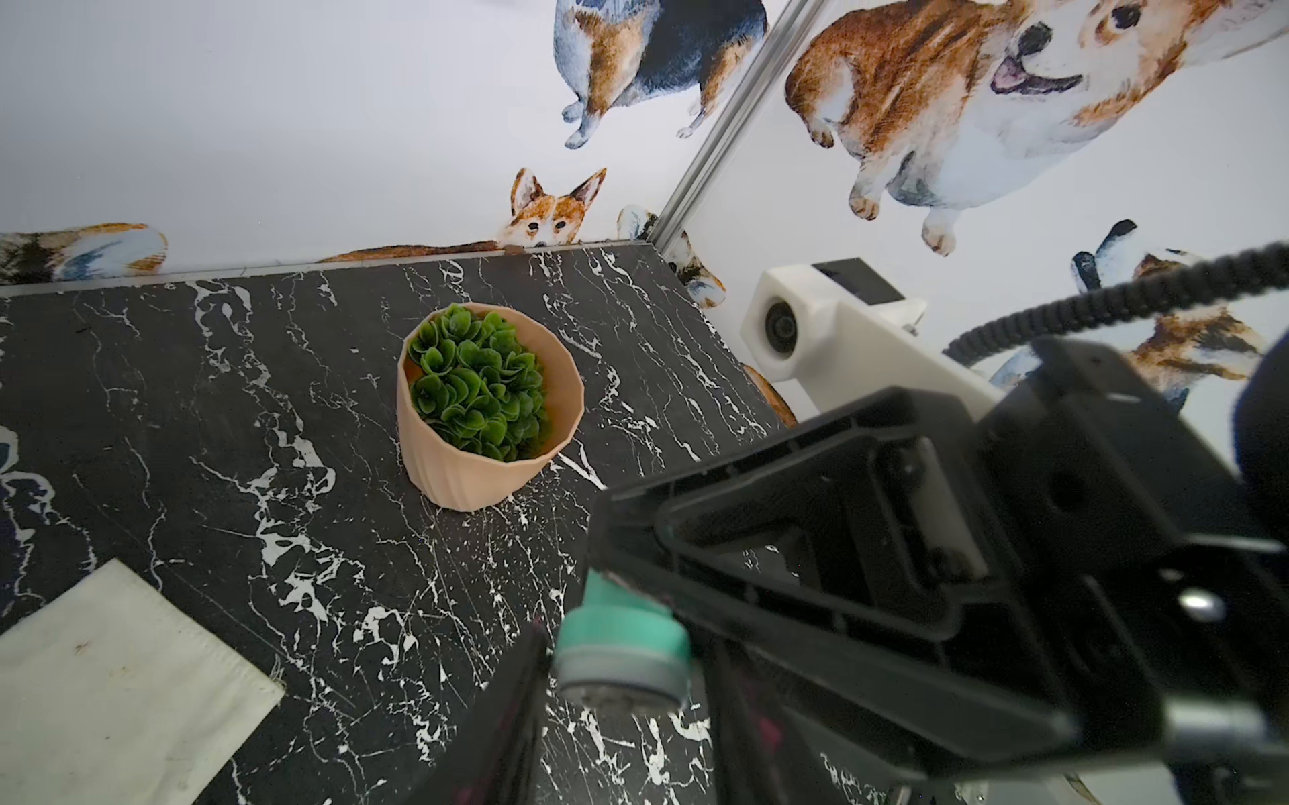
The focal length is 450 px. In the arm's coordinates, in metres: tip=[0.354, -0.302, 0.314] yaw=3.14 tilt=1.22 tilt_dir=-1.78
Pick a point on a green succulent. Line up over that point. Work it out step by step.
Green succulent: pixel (476, 395)
Going straight down, the gripper lands at: (631, 647)
Error right in the image ≈ -0.028 m
Error up in the image ≈ 0.182 m
Image right, in the arm's axes = (cos(yaw), sin(yaw)) = (cos(3.14), sin(3.14)) = (-1.000, 0.002)
Image up, in the arm's axes = (-sin(yaw), cos(yaw)) = (-0.002, -1.000)
Move = error right × image right + error up × image up = -0.028 × (-1.000, 0.002) + 0.182 × (-0.002, -1.000) = (0.028, -0.182) m
Target = tip + move = (0.354, -0.302) + (0.028, -0.182) = (0.382, -0.484) m
Distance to move = √(0.028² + (-0.182)²) = 0.184 m
Lined up to begin with (within 0.02 m)? 0.184 ≥ 0.02, so no
